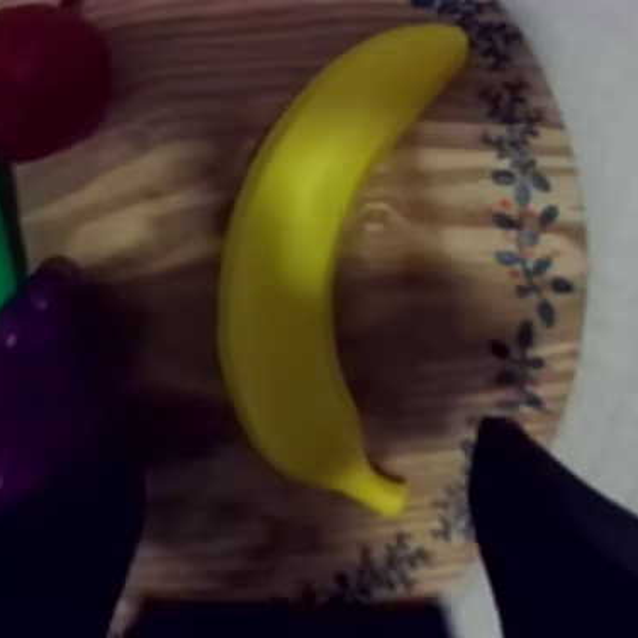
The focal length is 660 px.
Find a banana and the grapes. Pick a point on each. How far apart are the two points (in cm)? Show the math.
Banana: at (306, 255), depth ≈ 16.9 cm
Grapes: at (17, 408), depth ≈ 16.8 cm
Difference in the image plane ≈ 9.1 cm
Depth difference = 16.9 - 16.8 = 0.1 cm
Total distance = sqrt(difference in the image plane^2 + depth difference^2) = sqrt(9.1^2 + 0.1^2) = 9.1 cm
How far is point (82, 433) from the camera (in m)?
0.173
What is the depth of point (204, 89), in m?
0.193
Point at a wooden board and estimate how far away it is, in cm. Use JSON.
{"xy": [458, 323], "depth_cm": 20.4}
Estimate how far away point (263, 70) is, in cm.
19.2
